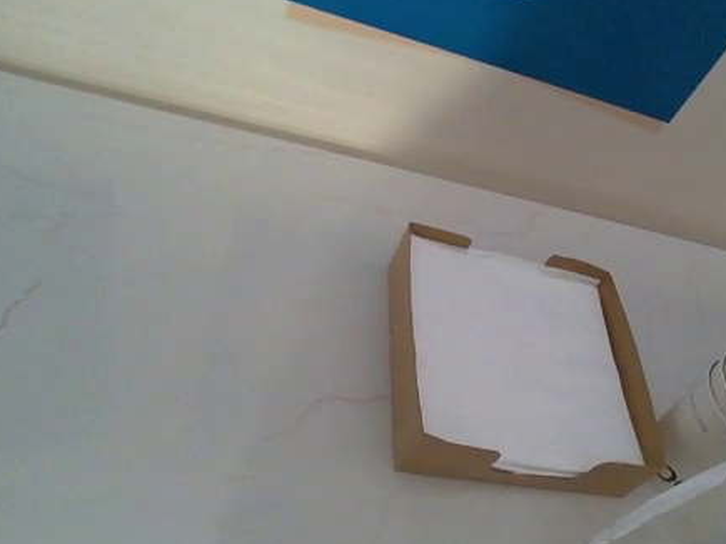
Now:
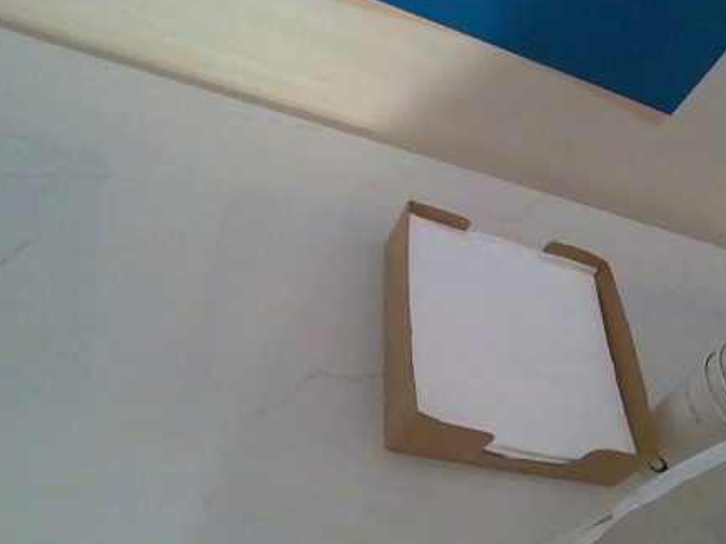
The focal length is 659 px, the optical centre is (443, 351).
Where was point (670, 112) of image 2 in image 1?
[667, 120]
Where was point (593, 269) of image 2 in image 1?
[596, 281]
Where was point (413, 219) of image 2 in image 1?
[414, 240]
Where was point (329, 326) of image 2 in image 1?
[335, 350]
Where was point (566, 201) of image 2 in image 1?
[568, 211]
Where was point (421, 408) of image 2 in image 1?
[427, 429]
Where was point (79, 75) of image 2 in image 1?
[85, 115]
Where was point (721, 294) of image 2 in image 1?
out of view
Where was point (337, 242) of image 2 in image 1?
[341, 266]
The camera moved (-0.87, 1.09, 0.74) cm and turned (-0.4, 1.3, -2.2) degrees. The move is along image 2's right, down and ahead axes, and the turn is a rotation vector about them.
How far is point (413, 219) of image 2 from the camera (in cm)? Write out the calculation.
Same point in image 1: (414, 240)
Lens distortion: small
Corrected for the turn = (414, 240) rotated by (0.4, -1.3, 2.2) degrees = (403, 234)
Parallax in y = 234 − 219 = 15 px
Pixels from centre = 234 − 351 = -117 px
Depth = (focal length × move down − pixels from centre × move ahead) ÷ parallax = (659 × 1.09 − (-117) × 0.74) ÷ 15 = (718.31 − (-86.58)) ÷ 15 = 804.89 ÷ 15 = 53.7 cm
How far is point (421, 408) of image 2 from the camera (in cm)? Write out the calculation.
Same point in image 1: (427, 429)
Lens distortion: small
Corrected for the turn = (427, 429) rotated by (0.4, -1.3, 2.2) degrees = (409, 423)
Parallax in y = 423 − 408 = 15 px
Pixels from centre = 423 − 351 = 72 px
Depth = (focal length × move down − pixels from centre × move ahead) ÷ parallax = (659 × 1.09 − 72 × 0.74) ÷ 15 = (718.31 − 53.28) ÷ 15 = 665.03 ÷ 15 = 44.3 cm
